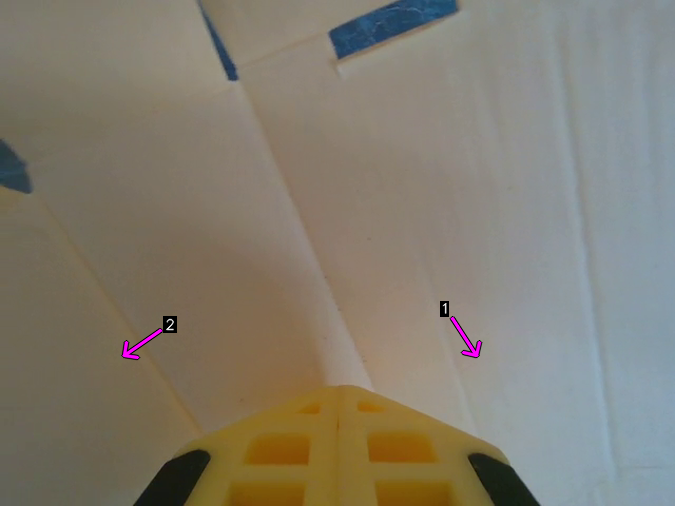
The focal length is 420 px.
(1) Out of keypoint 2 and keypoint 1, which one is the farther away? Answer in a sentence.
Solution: Keypoint 1 is more distant.
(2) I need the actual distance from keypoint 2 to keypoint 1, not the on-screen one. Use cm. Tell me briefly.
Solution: Around 9.3 centimetres.
